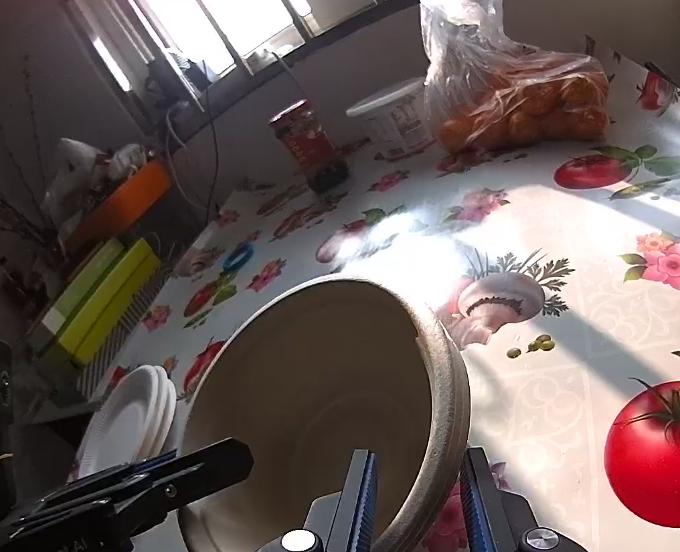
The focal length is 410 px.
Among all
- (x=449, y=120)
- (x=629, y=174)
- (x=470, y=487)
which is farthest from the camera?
(x=449, y=120)

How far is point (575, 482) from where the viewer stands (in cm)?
12.9

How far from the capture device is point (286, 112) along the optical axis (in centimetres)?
56.2

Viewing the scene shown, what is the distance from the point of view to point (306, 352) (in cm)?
19.2

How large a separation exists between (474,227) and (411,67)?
1.423 feet

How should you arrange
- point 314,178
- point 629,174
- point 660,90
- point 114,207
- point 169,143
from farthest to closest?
point 169,143, point 114,207, point 314,178, point 660,90, point 629,174

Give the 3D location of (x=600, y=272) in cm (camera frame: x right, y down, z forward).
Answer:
(15.0, -0.8, 20.8)

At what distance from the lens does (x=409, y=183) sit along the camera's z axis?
464 mm

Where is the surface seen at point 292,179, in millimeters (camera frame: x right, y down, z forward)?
(-98, -192, 801)

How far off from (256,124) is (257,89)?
0.072 metres

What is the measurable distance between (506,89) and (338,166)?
0.278m

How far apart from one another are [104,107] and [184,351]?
0.715 m

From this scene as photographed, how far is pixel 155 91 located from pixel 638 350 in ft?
3.266

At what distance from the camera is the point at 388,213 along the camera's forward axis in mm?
424

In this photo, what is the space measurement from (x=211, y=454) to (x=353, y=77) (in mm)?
660

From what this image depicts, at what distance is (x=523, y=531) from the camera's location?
0.222 ft

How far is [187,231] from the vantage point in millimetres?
926

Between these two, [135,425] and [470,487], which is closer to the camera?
[470,487]

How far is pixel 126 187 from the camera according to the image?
0.759m

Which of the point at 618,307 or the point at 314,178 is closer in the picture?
the point at 618,307

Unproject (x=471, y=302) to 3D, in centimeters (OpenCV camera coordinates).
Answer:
(8.3, 1.6, 25.1)

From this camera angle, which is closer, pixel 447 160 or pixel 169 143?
pixel 447 160

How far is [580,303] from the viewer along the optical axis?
0.200 m
